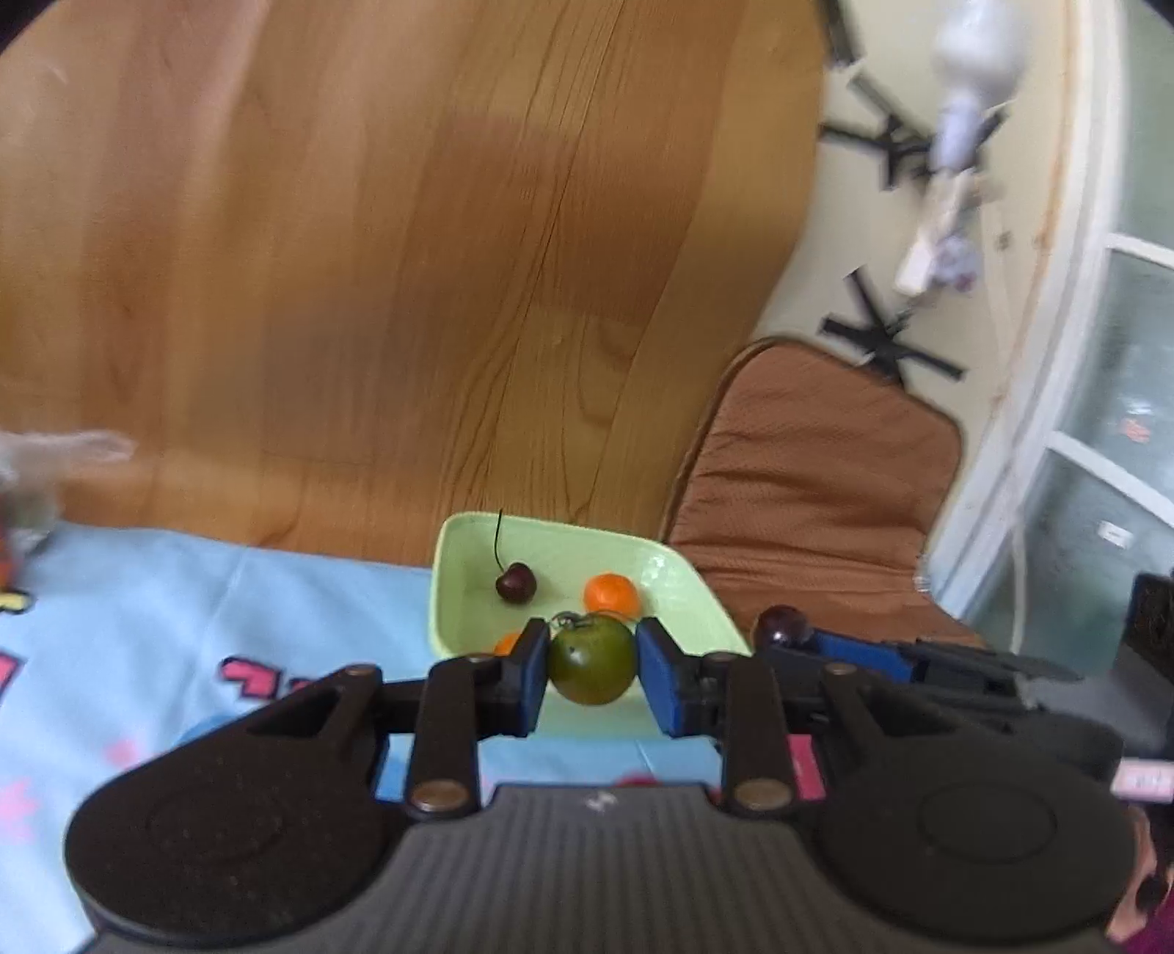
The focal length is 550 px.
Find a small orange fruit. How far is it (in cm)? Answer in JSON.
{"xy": [610, 592], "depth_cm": 37.4}
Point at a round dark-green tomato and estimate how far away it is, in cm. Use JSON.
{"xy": [591, 667], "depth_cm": 14.8}
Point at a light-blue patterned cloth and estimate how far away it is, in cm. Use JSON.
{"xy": [205, 623], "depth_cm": 25.5}
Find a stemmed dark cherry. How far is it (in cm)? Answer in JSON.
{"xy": [515, 583], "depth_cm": 37.0}
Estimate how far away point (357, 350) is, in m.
0.34
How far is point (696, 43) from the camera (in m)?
0.29
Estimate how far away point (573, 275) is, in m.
0.35
